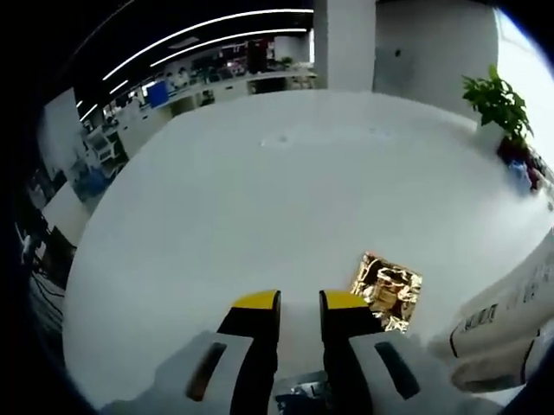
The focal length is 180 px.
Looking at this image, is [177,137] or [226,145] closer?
[226,145]

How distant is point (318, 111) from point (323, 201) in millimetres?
372

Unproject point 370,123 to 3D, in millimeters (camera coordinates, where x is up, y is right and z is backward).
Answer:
(232, 197, -403)

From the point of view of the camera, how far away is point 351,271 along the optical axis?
0.498 ft

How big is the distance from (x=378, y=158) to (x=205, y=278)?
0.994ft

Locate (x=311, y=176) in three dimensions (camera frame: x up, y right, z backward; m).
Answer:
(0.049, 0.022, -0.246)

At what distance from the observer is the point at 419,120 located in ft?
1.582

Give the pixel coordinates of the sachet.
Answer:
(387,291)

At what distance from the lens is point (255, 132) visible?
0.368m

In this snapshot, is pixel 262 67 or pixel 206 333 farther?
pixel 262 67

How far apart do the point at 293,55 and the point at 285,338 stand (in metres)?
5.115

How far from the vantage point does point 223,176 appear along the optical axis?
259mm

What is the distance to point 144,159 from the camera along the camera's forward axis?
36.1cm

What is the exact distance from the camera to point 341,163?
266 mm

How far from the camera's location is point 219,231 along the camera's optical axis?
189 mm

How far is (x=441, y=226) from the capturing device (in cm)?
17.7

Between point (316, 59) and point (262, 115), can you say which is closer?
point (262, 115)

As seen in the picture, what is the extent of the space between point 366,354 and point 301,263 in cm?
11.7
